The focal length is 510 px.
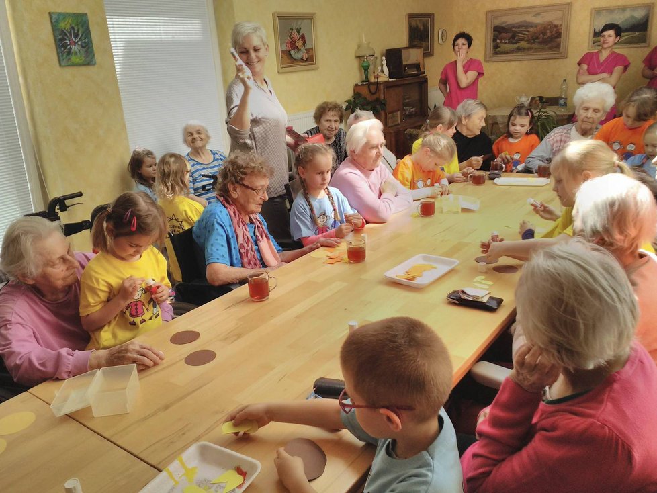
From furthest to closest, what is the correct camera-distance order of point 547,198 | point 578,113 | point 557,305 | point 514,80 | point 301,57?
point 514,80, point 301,57, point 578,113, point 547,198, point 557,305

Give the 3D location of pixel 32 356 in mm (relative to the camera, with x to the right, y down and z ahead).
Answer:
(-898, 335, 1546)

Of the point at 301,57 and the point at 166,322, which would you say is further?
the point at 301,57

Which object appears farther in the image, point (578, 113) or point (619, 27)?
point (619, 27)

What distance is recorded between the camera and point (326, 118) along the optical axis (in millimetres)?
4641

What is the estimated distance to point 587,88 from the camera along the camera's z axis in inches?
165

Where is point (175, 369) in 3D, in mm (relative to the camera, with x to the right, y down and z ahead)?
(-468, 377, 1560)

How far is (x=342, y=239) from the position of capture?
269cm

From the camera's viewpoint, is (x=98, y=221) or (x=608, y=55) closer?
(x=98, y=221)

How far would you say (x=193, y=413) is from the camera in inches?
53.3

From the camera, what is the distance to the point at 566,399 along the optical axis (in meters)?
1.07

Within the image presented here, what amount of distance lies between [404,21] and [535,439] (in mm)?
7363

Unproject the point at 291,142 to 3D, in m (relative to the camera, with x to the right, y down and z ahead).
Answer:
(-0.33, -0.94, 4.60)

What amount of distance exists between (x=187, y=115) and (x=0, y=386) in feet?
12.3

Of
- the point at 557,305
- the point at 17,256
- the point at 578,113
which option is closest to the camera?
the point at 557,305

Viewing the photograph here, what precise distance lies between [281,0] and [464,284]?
441 centimetres

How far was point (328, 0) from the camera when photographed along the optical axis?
596cm

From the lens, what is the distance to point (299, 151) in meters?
2.87

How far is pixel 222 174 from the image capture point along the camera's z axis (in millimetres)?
2512

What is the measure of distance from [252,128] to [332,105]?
147cm

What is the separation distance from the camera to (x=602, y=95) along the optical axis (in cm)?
414

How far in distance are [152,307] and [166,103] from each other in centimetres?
330

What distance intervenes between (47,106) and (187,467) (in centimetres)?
350
